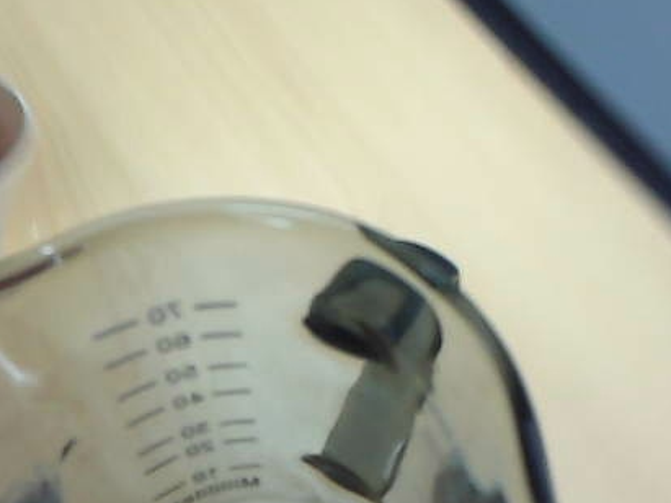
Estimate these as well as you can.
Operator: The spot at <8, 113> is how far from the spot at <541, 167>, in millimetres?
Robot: 352 mm
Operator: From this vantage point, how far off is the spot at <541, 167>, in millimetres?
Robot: 517 mm
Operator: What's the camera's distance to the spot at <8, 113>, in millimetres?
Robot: 301 mm
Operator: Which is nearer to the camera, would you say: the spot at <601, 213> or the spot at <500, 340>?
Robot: the spot at <500, 340>
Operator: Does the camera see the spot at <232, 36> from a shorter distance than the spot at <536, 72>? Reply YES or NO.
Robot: YES
